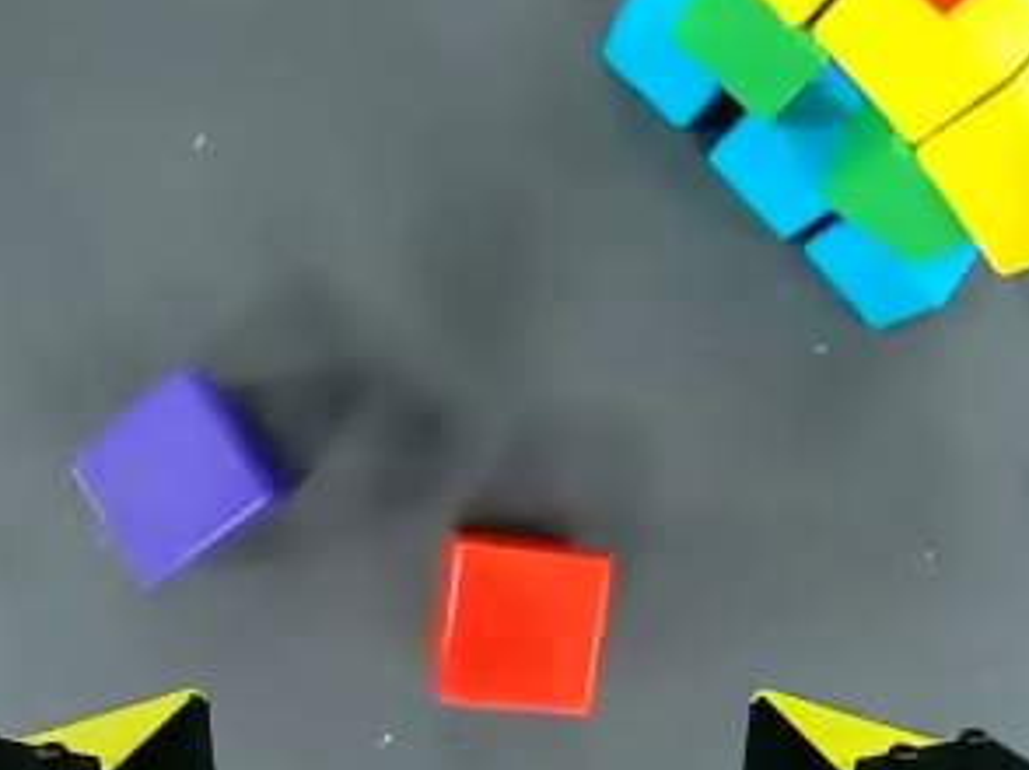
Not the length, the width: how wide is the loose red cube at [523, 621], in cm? 3.2
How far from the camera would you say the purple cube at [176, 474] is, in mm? 124
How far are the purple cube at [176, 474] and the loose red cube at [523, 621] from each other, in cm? 6.8
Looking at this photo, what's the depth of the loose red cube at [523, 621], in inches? 5.2
